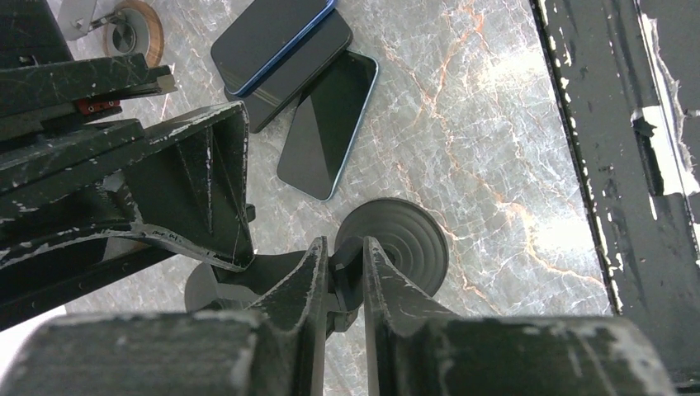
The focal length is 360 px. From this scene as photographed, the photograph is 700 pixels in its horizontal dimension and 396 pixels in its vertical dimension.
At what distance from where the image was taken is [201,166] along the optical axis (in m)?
0.14

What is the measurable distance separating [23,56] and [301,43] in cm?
27.6

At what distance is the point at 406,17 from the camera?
324 mm

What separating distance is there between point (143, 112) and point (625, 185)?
1.693 ft

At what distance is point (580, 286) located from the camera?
30.2 centimetres

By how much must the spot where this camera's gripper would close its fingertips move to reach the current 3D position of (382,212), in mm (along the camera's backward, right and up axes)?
(-202, 28, 5)

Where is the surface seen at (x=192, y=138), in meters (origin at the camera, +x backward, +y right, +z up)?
(-0.127, -0.058, 0.022)

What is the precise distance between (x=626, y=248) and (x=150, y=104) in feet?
1.71

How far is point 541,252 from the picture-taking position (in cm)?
31.0

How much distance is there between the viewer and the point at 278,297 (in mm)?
85

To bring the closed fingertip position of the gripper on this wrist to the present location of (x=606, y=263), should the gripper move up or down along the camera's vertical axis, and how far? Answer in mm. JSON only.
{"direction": "down", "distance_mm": 35}

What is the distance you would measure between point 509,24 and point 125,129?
0.31 m

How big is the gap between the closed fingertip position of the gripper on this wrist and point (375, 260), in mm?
39

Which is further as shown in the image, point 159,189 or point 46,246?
point 159,189

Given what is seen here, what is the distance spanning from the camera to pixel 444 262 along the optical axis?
13.23 inches

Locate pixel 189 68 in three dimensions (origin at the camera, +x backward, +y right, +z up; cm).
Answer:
(-41.1, -19.3, 15.1)

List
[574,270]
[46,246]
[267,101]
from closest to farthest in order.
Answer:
[46,246]
[574,270]
[267,101]

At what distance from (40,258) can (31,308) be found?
0.044ft

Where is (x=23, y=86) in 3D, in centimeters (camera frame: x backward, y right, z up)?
(-9.1, -8.5, 2.9)

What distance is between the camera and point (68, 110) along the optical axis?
114 millimetres

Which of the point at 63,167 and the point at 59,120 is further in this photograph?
the point at 59,120

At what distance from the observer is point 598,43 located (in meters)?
0.28

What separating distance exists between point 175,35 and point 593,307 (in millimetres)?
513

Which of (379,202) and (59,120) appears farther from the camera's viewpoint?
(379,202)

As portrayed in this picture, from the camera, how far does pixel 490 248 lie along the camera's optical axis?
0.32 m

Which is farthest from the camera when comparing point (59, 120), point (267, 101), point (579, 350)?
point (267, 101)

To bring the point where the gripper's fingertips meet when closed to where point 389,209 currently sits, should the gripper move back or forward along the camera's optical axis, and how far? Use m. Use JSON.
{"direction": "forward", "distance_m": 0.200}
